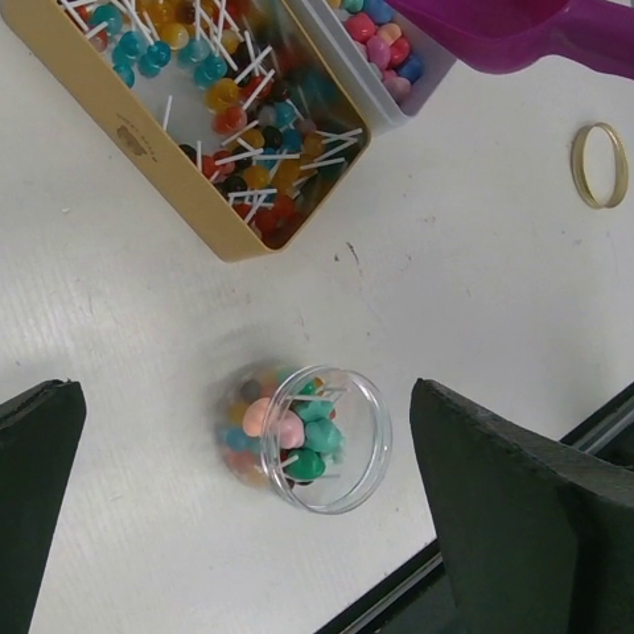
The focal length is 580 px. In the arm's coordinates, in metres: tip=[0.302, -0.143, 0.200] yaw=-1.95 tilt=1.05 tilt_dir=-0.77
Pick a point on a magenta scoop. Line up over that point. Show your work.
Magenta scoop: at (498, 33)
Spot straight below the gripper: (52, 374)
Gap right in the image: about 0.171 m
Gap up in the image: about 0.170 m
Image right, in the arm's axes = (cos(yaw), sin(yaw)) = (cos(-1.95), sin(-1.95)) = (-0.370, -0.929)
Image up, in the arm's axes = (-sin(yaw), cos(yaw)) = (0.929, -0.370)
Move = gap right * image right + gap up * image up = 0.171 * (-0.370, -0.929) + 0.170 * (0.929, -0.370) = (0.095, -0.222) m
Goal = tip + move = (0.302, -0.143) + (0.095, -0.222) = (0.397, -0.365) m
Distance to move = sqrt(0.095^2 + (-0.222)^2) = 0.241 m
Already lined up (within 0.02 m)? 0.241 >= 0.02, so no
